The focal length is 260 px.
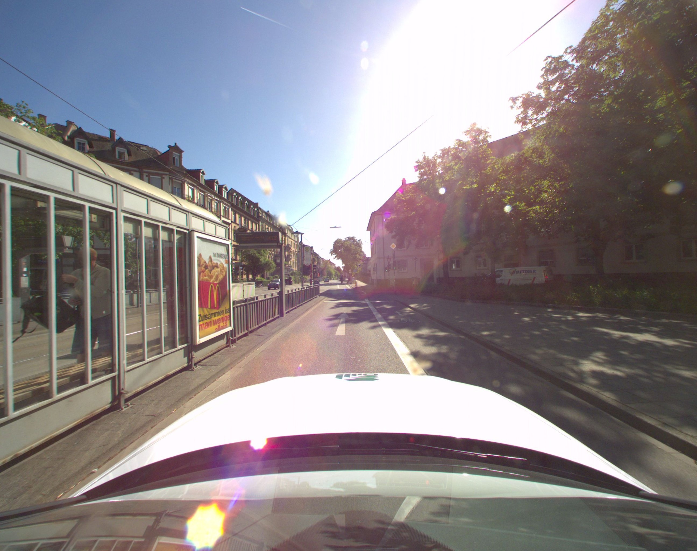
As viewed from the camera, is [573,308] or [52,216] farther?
[573,308]

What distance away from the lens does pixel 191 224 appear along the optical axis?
434 centimetres

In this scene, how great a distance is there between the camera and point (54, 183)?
7.75 feet

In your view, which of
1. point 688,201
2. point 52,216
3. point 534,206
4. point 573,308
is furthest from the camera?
point 534,206

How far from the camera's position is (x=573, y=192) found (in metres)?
7.54

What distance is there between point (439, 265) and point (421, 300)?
18973 millimetres

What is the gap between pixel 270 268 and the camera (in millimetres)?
52171

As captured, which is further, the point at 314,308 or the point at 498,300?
the point at 314,308

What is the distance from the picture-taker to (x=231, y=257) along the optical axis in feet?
18.4

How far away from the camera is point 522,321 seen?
745cm

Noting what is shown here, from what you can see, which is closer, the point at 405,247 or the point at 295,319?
the point at 295,319

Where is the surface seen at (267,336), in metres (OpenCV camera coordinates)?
(-2.19, 1.57, 6.65)

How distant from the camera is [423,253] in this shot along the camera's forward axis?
34.3 metres

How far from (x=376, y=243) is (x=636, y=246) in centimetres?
2532

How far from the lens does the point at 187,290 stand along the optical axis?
438cm

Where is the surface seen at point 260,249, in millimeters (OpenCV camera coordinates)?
(-3563, -925, 10022)

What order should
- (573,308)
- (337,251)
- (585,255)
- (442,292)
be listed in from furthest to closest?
1. (337,251)
2. (585,255)
3. (442,292)
4. (573,308)

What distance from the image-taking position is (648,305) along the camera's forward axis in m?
7.29

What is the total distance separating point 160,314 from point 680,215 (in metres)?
15.9

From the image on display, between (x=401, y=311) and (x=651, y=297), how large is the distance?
7695 mm

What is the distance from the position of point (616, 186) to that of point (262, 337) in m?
10.4

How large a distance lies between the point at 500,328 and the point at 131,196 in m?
7.83

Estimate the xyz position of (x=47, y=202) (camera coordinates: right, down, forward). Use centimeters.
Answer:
(-268, -61, 229)
